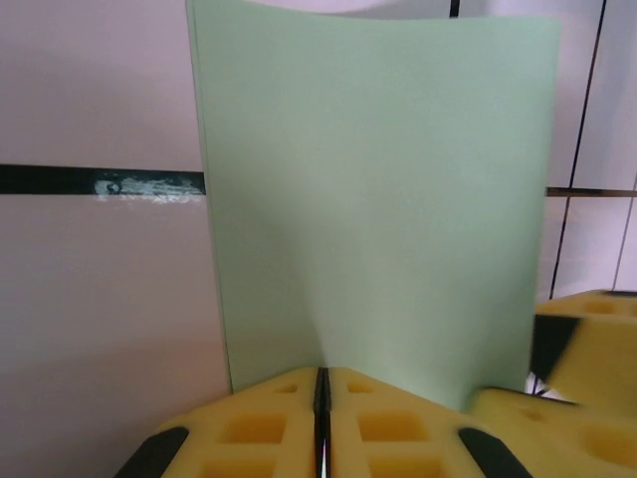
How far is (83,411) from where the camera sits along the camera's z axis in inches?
2.50

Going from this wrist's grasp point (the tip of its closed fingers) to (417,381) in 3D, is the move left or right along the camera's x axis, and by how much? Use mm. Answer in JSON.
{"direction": "right", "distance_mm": 29}

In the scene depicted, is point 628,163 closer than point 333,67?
No

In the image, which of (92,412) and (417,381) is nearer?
(92,412)

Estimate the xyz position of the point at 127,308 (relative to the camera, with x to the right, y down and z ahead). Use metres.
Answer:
(-0.031, 0.011, 0.065)

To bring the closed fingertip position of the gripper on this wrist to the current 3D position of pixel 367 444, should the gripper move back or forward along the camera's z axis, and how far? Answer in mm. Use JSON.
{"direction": "back", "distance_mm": 34}

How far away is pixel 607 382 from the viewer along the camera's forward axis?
123mm

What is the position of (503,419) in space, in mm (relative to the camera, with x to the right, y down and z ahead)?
(44, 42, 93)

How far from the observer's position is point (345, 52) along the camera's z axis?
0.267 ft

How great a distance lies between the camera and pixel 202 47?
6.4 cm

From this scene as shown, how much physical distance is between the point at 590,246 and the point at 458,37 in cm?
15.7

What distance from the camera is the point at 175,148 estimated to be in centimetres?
6.5

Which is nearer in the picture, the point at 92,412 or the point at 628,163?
the point at 92,412

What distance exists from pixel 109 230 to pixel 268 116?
3.4cm

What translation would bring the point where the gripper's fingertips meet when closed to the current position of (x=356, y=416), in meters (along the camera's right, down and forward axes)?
(0.006, -0.003, -0.025)

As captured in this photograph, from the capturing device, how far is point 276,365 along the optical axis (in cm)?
8.6

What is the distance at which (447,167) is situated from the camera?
10.5 cm

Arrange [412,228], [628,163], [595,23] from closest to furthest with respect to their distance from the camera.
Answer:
[412,228] → [595,23] → [628,163]

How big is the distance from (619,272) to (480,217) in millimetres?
192

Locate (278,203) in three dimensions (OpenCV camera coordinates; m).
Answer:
(-0.008, -0.007, 0.078)

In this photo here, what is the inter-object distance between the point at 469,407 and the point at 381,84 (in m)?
0.100

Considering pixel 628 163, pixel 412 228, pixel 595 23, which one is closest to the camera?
pixel 412 228

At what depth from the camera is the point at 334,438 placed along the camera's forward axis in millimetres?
61

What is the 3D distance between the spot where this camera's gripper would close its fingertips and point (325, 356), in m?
0.007

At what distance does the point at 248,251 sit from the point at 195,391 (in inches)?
1.14

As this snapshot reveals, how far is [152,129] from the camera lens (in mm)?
62

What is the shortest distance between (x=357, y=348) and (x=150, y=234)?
0.192 ft
